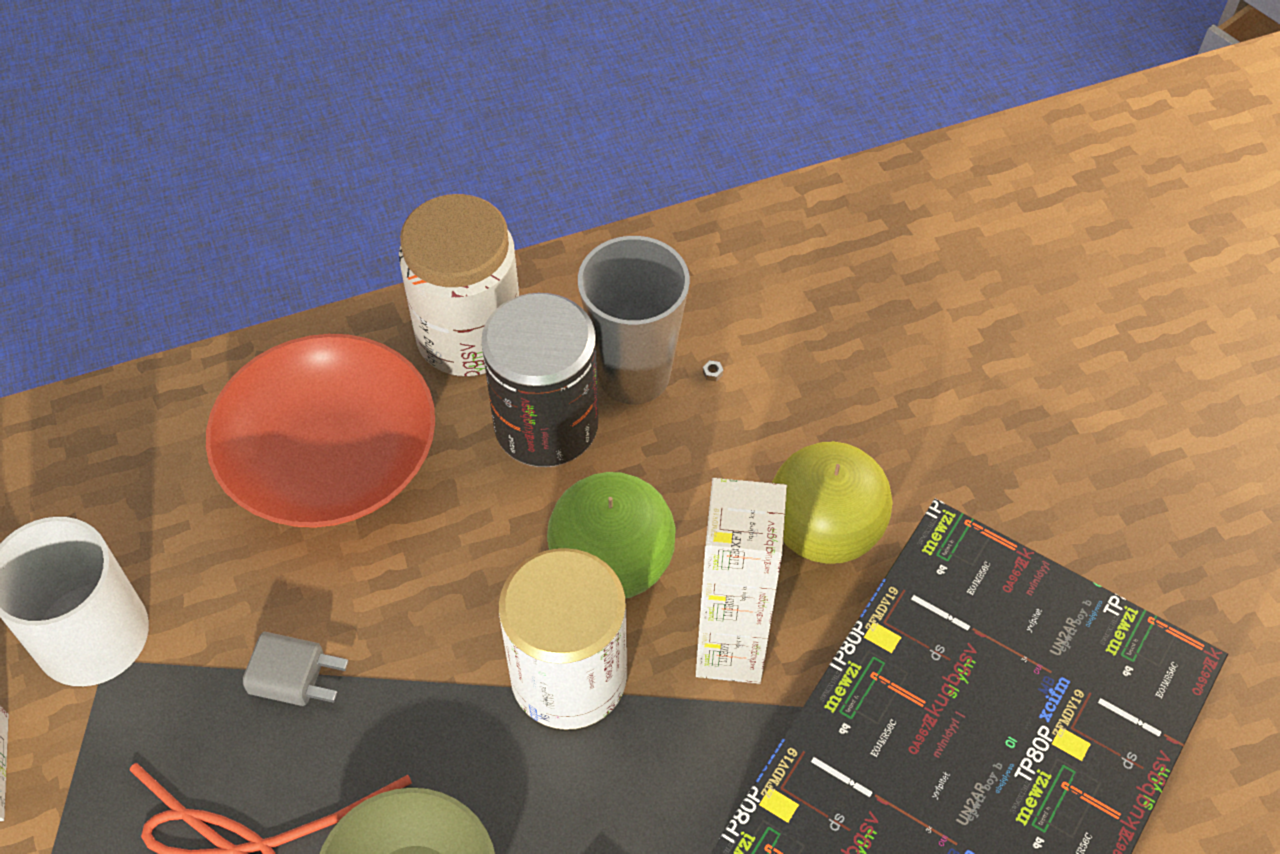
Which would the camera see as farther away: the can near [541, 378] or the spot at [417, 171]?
The spot at [417, 171] is deeper.
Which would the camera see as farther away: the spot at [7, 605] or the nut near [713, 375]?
The nut near [713, 375] is deeper.
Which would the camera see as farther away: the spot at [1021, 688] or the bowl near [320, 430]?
The bowl near [320, 430] is deeper.
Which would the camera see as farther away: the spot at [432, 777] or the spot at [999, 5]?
The spot at [999, 5] is deeper.
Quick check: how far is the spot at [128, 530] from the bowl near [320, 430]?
Close to 145mm.
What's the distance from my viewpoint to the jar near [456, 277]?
1026mm, roughly.
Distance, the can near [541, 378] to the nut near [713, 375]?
~170mm
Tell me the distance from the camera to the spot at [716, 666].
It's 981mm away.
